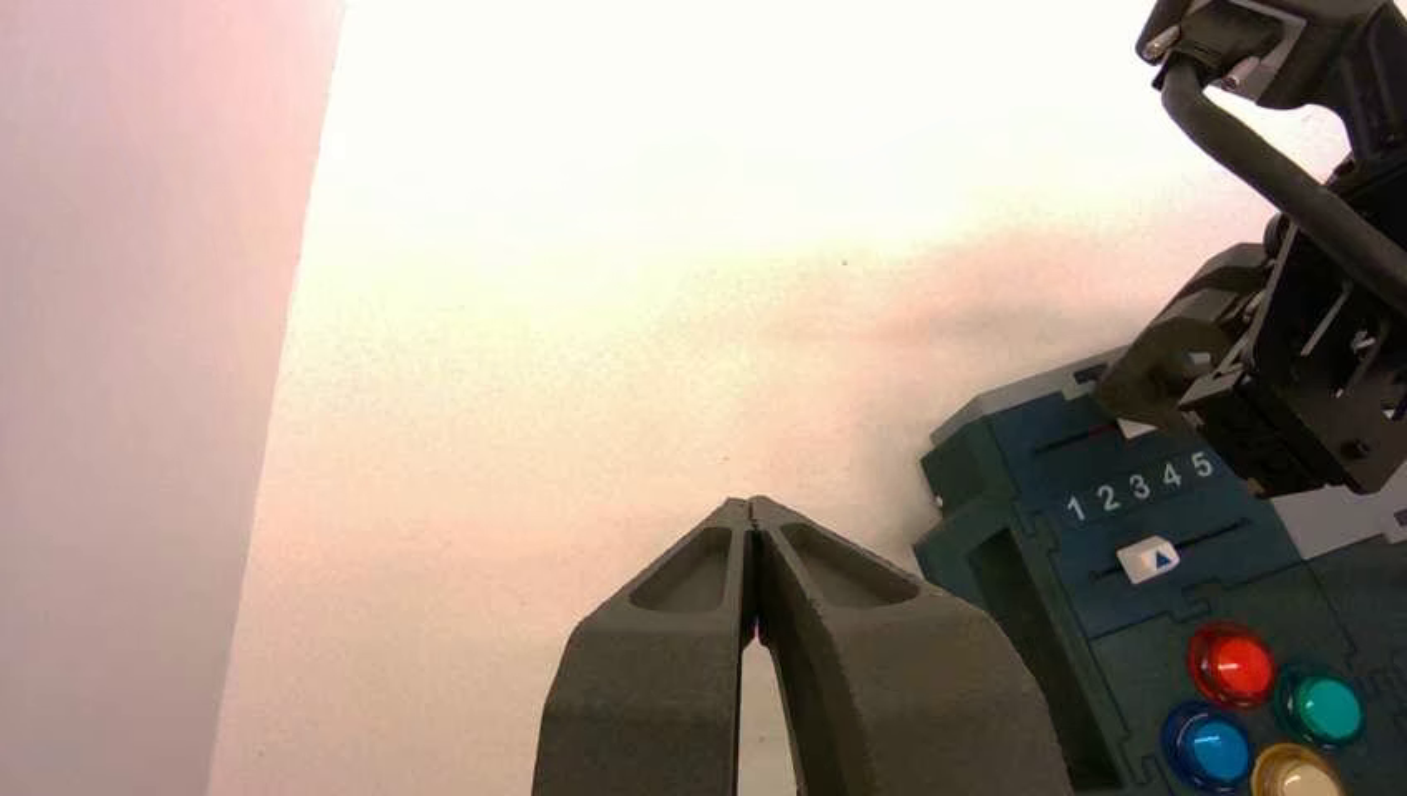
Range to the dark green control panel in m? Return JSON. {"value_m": 0.29}
